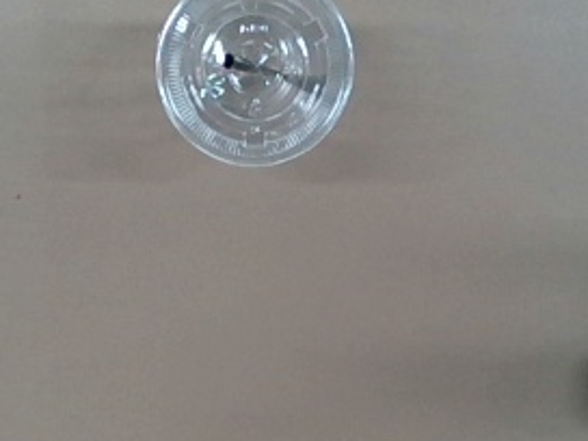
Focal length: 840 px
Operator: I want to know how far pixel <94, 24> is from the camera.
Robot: Depth: 54.5 centimetres.
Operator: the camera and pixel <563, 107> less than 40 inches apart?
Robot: yes
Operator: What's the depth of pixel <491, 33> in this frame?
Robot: Looks like 56.8 centimetres.
